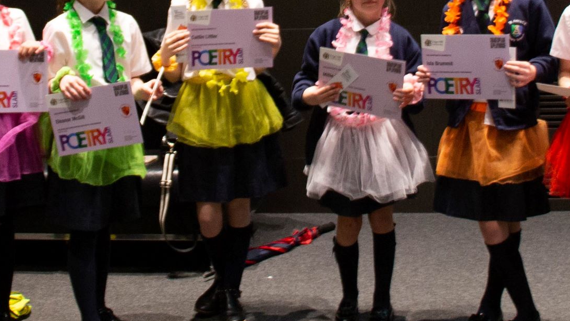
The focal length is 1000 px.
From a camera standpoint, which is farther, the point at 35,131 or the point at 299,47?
the point at 299,47

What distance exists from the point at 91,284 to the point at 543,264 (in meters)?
2.02

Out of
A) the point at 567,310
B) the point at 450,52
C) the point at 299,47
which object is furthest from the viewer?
the point at 299,47

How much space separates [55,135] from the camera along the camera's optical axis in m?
3.25

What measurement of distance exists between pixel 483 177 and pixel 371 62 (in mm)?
525

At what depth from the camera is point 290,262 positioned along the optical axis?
4.60 metres

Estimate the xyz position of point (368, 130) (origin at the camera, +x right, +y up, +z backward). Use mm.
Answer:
(290, 105, -3477)

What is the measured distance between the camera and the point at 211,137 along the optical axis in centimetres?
353

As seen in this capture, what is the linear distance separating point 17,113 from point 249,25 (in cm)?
85

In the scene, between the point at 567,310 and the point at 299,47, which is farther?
the point at 299,47

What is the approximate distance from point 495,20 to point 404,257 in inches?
64.5

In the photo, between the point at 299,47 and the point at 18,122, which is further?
the point at 299,47

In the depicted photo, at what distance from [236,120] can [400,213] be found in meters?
2.07

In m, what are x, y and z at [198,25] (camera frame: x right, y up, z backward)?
(-0.29, 0.46, -3.37)

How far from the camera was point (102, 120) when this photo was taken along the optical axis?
129 inches

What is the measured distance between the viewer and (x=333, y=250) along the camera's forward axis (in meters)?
3.81

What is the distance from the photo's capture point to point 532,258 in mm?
4497

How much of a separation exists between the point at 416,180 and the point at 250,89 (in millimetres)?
670

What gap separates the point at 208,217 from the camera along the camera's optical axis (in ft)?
12.2

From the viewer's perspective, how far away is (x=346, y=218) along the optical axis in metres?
3.63

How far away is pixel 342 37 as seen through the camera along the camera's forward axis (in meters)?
3.51

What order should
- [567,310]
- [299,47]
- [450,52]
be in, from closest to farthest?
1. [450,52]
2. [567,310]
3. [299,47]

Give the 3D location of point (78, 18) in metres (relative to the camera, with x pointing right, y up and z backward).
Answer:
(-0.70, 0.48, -3.40)
